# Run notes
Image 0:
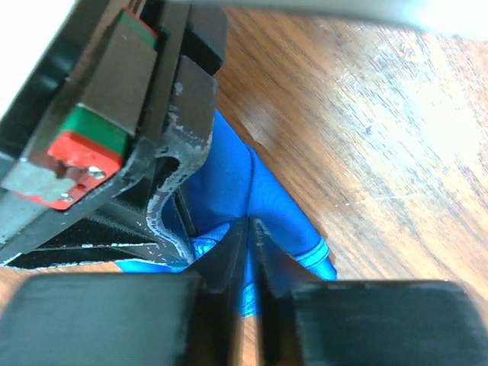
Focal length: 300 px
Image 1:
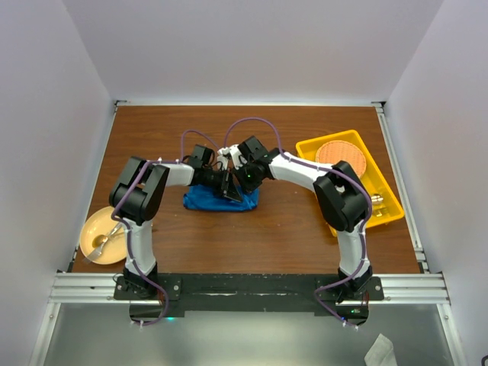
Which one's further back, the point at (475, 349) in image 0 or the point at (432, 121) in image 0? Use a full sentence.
Of the point at (475, 349) in image 0 and the point at (432, 121) in image 0, the one with the larger depth is the point at (432, 121) in image 0.
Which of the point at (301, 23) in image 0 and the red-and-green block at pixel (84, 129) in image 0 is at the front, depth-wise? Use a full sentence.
In the comparison between the point at (301, 23) in image 0 and the red-and-green block at pixel (84, 129) in image 0, the closer to the camera is the red-and-green block at pixel (84, 129) in image 0.
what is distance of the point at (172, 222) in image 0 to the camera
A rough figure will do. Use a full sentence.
The range from the camera to the point at (172, 222) in image 0 is 10 cm.
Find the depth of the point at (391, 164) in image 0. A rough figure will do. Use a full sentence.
The z-distance from the camera to the point at (391, 164) in image 0 is 14 cm.
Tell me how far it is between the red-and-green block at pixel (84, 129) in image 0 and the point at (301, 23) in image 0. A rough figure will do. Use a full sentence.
In the real scene, the red-and-green block at pixel (84, 129) in image 0 and the point at (301, 23) in image 0 are separated by 11 cm, point to point.
